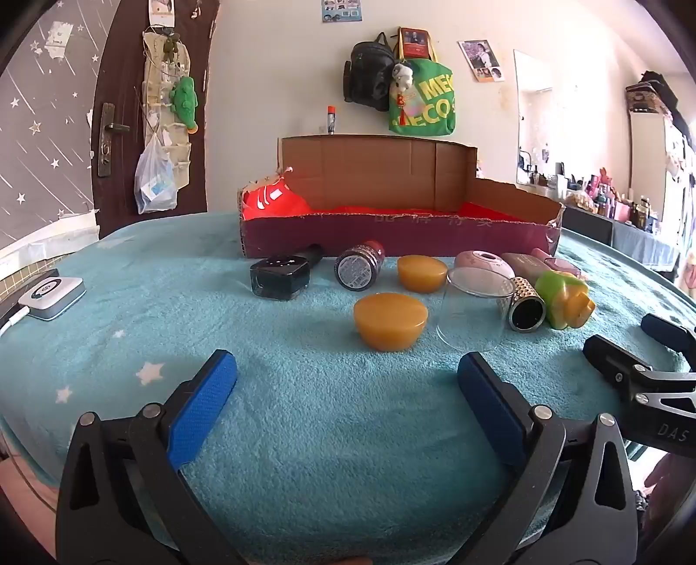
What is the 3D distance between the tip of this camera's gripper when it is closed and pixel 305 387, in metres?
0.04

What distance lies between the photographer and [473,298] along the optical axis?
113mm

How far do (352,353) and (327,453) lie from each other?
5.5 centimetres

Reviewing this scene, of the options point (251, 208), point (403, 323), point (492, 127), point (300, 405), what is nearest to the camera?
point (300, 405)

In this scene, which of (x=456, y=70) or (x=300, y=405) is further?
(x=456, y=70)

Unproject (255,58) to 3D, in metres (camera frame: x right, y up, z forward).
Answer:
(-0.474, 1.155, 1.008)

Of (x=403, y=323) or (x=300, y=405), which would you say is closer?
(x=300, y=405)

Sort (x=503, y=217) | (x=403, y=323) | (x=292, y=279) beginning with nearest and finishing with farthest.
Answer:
(x=403, y=323) < (x=292, y=279) < (x=503, y=217)

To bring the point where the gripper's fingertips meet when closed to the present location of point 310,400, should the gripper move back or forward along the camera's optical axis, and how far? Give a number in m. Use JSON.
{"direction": "back", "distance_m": 0.036}

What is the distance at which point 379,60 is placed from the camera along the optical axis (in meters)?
0.84

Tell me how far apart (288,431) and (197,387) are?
35mm

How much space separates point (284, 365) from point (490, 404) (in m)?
0.09

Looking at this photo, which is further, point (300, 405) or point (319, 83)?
point (319, 83)

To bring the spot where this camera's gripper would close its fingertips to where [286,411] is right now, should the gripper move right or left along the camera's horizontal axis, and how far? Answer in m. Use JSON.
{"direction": "left", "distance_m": 0.022}

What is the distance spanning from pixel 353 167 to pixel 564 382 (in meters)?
0.44

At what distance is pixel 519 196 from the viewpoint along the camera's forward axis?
31.4 cm

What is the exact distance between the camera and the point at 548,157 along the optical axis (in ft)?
3.81

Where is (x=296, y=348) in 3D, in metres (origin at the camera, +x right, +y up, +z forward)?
(-0.024, -0.034, 0.125)

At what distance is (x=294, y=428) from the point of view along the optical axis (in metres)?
0.08

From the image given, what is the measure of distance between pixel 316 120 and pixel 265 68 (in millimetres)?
430

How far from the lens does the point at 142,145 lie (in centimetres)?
71.1

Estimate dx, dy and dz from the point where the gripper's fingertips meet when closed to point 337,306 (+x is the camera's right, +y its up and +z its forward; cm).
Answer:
(-0.5, 1.7, 3.4)

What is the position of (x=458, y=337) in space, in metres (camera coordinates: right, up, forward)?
(0.057, -0.031, 0.125)

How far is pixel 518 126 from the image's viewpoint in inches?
43.57

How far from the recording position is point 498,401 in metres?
0.07

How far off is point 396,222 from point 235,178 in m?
1.32

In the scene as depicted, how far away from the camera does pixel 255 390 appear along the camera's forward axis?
0.320 feet
